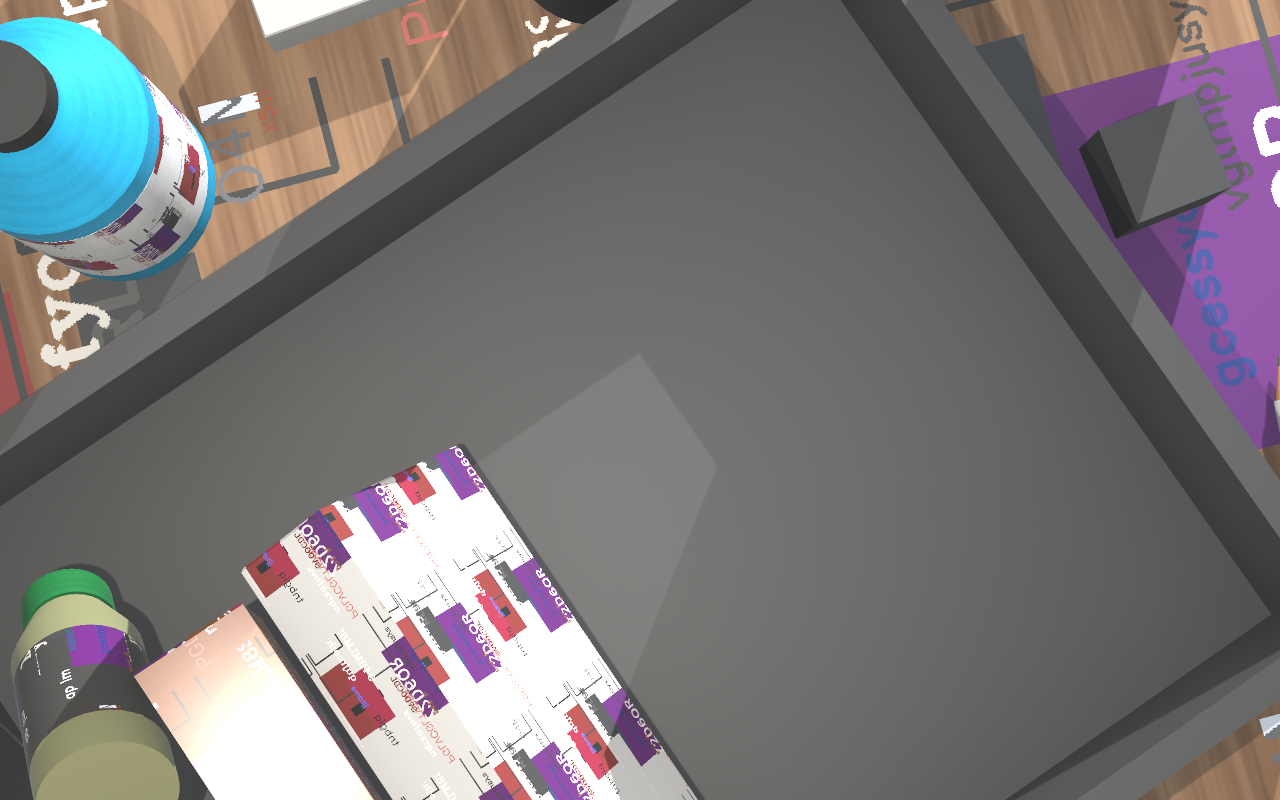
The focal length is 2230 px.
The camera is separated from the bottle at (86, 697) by 66.5 centimetres.
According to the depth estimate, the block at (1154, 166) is 75.1 centimetres from the camera.
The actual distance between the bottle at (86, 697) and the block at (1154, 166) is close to 38.7 centimetres.
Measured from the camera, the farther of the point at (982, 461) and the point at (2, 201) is the point at (982, 461).
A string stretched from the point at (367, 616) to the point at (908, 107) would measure 26.7 centimetres.
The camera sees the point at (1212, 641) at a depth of 76.9 centimetres.
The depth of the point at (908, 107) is 78.4 centimetres.
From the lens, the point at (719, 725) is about 76.7 centimetres away.
